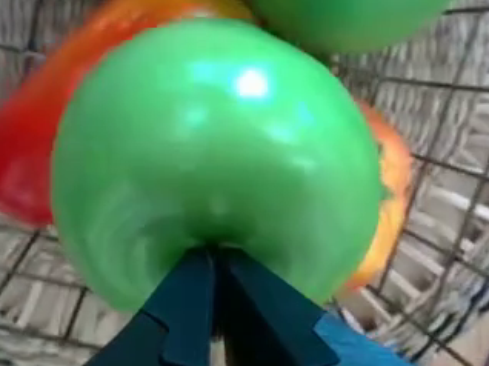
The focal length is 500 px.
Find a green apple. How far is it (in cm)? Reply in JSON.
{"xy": [214, 154], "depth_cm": 10.1}
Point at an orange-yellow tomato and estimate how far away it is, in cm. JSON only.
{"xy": [394, 154], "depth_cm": 18.6}
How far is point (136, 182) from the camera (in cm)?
10.5
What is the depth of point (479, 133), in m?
0.231
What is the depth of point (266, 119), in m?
0.102
